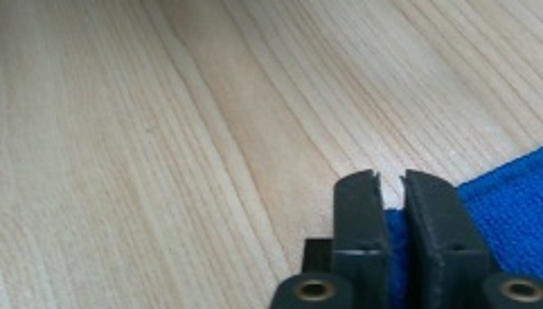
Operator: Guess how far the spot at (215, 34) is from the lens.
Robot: Roughly 16.5cm.
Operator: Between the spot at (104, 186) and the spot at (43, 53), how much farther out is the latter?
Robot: Roughly 3.1cm.
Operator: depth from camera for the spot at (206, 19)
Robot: Roughly 16.9cm.
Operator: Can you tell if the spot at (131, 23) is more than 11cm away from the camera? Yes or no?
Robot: Yes.
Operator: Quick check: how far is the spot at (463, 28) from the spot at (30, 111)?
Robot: Roughly 13.5cm.
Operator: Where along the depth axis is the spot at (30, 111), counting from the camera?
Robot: Roughly 15.9cm.
